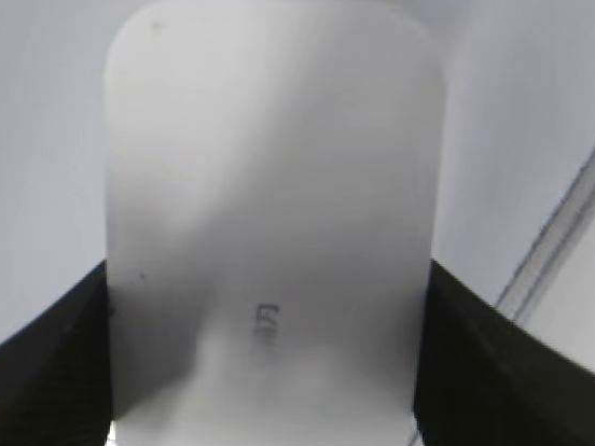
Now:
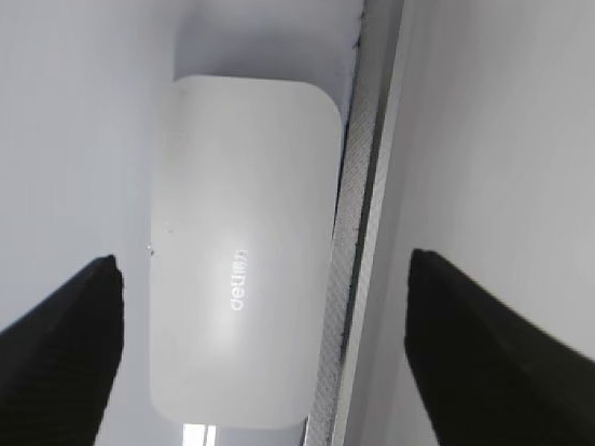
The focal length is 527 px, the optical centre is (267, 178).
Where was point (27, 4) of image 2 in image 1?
out of view
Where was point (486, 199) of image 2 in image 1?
out of view
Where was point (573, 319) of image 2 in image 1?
out of view
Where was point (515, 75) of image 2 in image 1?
out of view
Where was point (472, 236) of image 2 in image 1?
out of view
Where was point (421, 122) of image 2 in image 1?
out of view
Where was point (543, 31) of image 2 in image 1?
out of view
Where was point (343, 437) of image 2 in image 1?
hidden
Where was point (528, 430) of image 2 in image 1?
on the gripper
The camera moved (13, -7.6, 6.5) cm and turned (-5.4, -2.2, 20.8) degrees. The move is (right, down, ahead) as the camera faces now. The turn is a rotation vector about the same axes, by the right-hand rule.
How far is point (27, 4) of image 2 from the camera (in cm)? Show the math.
Match in image 1: out of view, so can't triangulate
Estimated depth ≈ 18.8 cm
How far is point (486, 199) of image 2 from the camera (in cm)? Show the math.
Match in image 1: out of view, so can't triangulate
Estimated depth ≈ 20.6 cm
